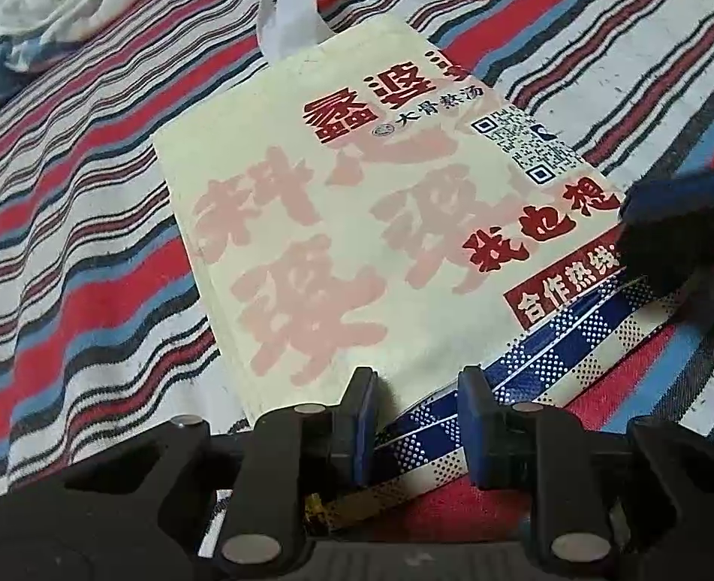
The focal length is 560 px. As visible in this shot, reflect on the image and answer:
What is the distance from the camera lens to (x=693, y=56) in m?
0.24

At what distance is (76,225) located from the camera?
267mm

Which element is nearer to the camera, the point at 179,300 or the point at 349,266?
the point at 349,266

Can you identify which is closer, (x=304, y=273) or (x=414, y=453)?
(x=414, y=453)

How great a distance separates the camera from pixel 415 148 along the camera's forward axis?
0.703ft

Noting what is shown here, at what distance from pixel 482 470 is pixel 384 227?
0.351 feet

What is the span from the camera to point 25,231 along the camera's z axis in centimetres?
30.0

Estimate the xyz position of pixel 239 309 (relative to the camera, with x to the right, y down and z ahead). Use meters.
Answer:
(-0.040, 0.007, 0.189)

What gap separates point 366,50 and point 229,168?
0.10 metres

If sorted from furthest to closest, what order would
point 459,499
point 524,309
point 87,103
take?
point 87,103 > point 524,309 > point 459,499

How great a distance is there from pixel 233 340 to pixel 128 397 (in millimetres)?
46

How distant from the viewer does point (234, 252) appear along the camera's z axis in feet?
0.66

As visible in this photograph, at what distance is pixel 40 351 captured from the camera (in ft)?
0.71

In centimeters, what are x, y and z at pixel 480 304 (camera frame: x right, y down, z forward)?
(3.8, 0.4, 17.2)

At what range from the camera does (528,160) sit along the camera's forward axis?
206 mm

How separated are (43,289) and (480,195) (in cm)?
21.0

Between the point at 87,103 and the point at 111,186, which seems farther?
the point at 87,103

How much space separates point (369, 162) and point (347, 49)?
0.289ft

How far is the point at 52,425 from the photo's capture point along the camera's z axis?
0.19m

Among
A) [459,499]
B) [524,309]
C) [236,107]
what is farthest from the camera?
[236,107]

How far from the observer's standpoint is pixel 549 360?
16.4 cm

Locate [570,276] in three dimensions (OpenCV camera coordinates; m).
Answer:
(0.069, -0.004, 0.173)

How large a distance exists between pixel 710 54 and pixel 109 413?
1.077 ft
